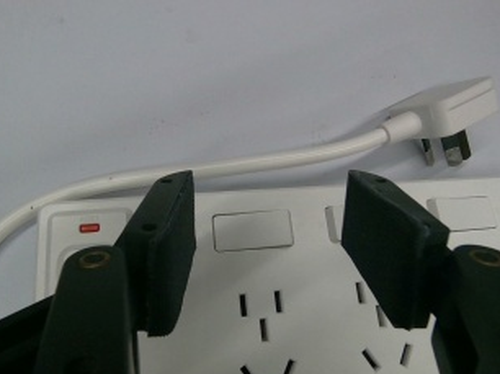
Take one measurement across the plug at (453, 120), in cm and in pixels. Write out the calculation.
Real size: about 3.5 cm
Edge pixels: (419, 138), (495, 100)
Size in the image = sqrt((495 - 419)^2 + (138 - 100)^2) = 85 px
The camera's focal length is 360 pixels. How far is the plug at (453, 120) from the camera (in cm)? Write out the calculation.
Depth = focal length * real size / size in the image = 360 * 3.5 / 85 = 14.8 cm
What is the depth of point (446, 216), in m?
0.143
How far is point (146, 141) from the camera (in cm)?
16.3
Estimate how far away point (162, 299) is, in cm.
7.5
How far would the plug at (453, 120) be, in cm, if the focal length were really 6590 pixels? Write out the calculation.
Depth = focal length * real size / size in the image = 6590 * 3.5 / 85 = 271.4 cm
